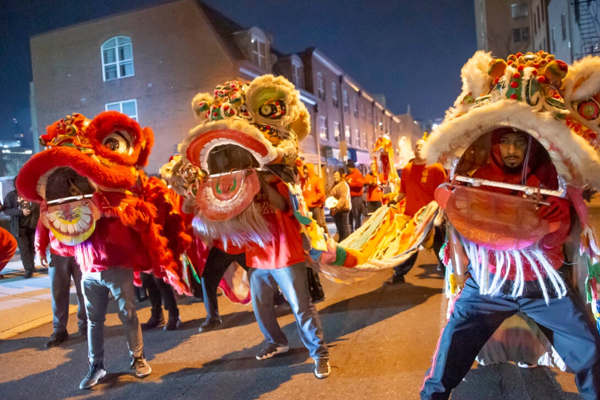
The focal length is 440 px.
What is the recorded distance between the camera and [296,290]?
3542 millimetres

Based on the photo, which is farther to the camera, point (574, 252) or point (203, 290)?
point (203, 290)

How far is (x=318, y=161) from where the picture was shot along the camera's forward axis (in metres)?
24.5

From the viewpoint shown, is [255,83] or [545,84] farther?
[255,83]

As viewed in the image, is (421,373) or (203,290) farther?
(203,290)

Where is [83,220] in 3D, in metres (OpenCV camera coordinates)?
(-1.74, 0.17, 3.51)

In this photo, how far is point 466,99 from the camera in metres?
2.59

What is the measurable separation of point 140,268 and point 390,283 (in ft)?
12.3

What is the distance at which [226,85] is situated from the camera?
12.0ft

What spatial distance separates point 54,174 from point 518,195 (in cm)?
346

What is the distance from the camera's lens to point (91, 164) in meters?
3.41

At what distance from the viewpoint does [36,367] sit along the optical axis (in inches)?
167

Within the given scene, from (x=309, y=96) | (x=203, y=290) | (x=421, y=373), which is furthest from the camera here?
(x=309, y=96)

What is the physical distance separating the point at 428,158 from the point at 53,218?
2.94m

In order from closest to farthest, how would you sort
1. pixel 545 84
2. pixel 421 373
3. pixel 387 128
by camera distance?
pixel 545 84, pixel 421 373, pixel 387 128

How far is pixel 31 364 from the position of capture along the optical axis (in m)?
4.34

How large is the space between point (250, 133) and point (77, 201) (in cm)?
151

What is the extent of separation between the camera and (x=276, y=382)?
347 centimetres

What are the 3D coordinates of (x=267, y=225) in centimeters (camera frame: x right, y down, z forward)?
(-26, 21, 360)

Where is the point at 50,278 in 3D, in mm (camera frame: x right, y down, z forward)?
(-2754, 863, 4837)

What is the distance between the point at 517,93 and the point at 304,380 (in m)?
2.56

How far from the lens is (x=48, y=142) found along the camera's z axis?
11.7 ft

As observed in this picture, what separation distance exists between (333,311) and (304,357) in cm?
146
